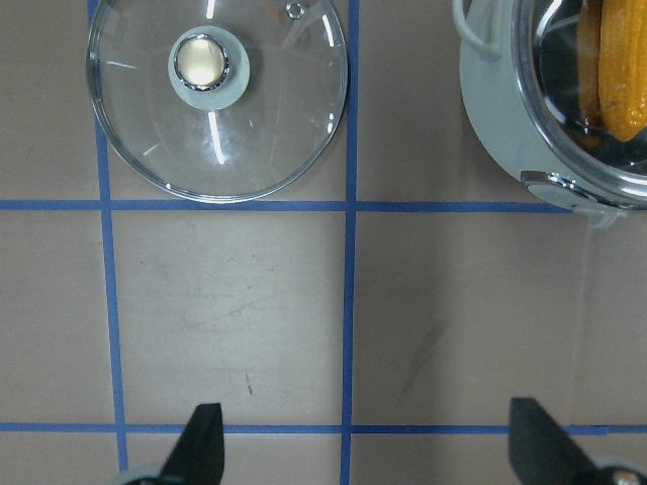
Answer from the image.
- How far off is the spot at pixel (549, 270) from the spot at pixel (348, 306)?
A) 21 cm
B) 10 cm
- A
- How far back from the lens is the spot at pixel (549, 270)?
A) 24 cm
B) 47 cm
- B
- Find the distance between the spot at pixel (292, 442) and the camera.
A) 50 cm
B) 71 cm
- A
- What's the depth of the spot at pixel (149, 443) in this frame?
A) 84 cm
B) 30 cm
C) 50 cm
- C
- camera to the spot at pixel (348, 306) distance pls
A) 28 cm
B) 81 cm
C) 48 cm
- C
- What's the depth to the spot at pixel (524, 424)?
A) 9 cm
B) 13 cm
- B
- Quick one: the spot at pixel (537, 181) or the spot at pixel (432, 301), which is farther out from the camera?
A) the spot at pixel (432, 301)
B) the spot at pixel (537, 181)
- A
